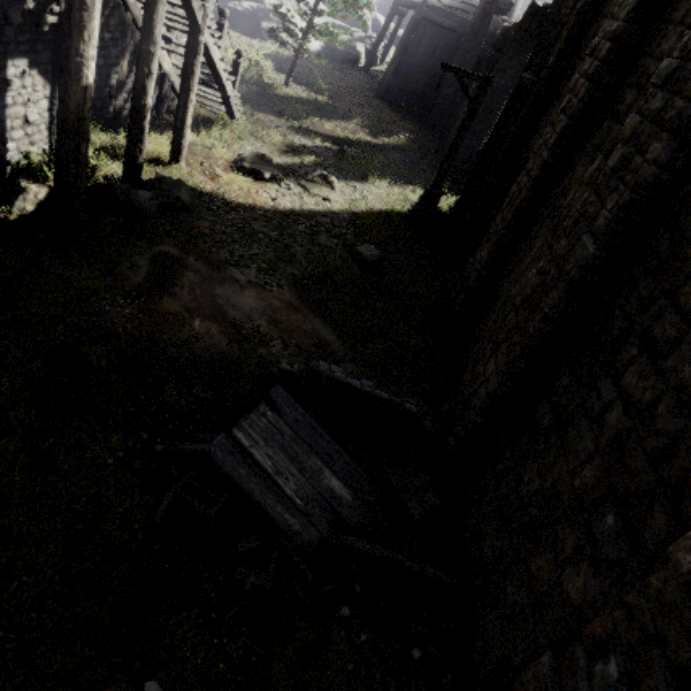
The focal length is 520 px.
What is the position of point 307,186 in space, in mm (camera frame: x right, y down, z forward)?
(-1226, -5044, 15607)

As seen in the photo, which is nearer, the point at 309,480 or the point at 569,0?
the point at 309,480

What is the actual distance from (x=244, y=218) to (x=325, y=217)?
8.93 ft

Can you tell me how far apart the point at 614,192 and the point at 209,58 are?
447 inches

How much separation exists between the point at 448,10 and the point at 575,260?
26172mm

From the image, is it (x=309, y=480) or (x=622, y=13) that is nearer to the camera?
(x=309, y=480)

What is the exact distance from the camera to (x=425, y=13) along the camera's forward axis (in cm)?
2639

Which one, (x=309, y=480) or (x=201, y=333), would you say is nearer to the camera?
(x=309, y=480)

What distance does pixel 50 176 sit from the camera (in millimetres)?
10216

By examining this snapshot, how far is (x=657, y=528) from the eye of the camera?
4260 mm

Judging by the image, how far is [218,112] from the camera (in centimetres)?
1744

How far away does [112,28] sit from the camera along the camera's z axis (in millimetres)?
11489

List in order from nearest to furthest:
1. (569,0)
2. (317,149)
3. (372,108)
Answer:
(569,0) < (317,149) < (372,108)

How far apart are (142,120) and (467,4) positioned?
78.2 ft

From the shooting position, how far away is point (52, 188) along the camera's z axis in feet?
32.6

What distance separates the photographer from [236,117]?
1659cm

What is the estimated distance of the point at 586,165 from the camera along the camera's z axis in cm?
853

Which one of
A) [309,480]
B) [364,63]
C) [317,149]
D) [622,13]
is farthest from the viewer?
[364,63]

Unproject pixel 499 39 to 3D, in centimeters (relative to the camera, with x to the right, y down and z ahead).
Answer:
(605, -1215, 1954)

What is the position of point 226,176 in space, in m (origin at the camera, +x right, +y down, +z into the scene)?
(-3.38, -4.82, 13.88)

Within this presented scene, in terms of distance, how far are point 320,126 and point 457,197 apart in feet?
22.6

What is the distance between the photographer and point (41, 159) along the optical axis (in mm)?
11140

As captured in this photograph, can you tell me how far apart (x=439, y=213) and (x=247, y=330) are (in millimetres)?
10719
